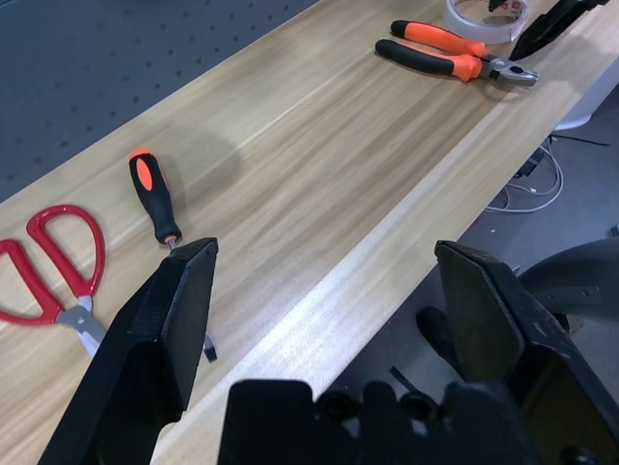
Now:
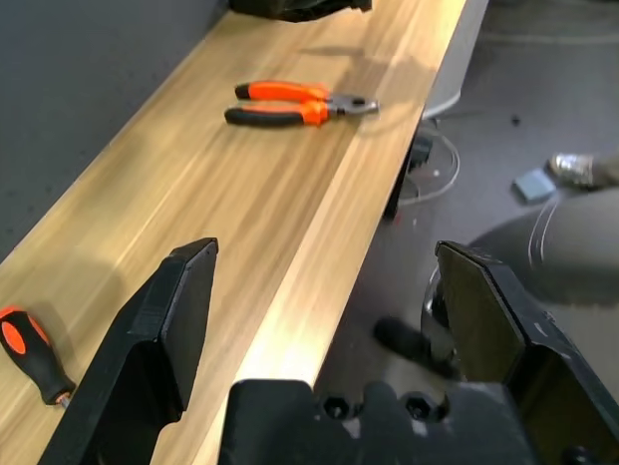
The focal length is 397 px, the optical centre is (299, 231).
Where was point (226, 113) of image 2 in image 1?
[378, 43]
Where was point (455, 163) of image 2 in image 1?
[557, 186]
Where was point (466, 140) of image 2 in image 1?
[578, 167]
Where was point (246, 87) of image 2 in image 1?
[404, 24]
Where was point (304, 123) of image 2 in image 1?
[452, 75]
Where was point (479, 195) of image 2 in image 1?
[571, 226]
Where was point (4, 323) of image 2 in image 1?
[139, 160]
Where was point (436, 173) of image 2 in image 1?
[532, 190]
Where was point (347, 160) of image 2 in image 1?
[486, 122]
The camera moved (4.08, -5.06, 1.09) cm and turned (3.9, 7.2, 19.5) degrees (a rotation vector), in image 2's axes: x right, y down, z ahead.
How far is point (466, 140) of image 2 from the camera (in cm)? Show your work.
Match in image 1: (578, 167)
Lens distortion: small
Corrected for the turn = (578, 167) rotated by (-3.9, -7.2, -19.5) degrees = (478, 124)
Disparity in y = 124 - 140 = -16 px
Pixels from centre = 124 - 231 = -107 px
Depth = (focal length · move down - pixels from centre · move ahead) / disparity = (397 · (-5.06) - (-107) · 1.09) / (-16) = (-2008.82 - (-116.63)) / (-16) = -1892.19 / (-16) = 118.3 cm
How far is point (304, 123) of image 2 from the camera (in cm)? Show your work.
Match in image 1: (452, 75)
Lens distortion: small
Corrected for the turn = (452, 75) rotated by (-3.9, -7.2, -19.5) degrees = (343, 78)
Disparity in y = 78 - 123 = -45 px
Pixels from centre = 78 - 231 = -153 px
Depth = (focal length · move down - pixels from centre · move ahead) / disparity = (397 · (-5.06) - (-153) · 1.09) / (-45) = (-2008.82 - (-166.77)) / (-45) = -1842.05 / (-45) = 40.9 cm
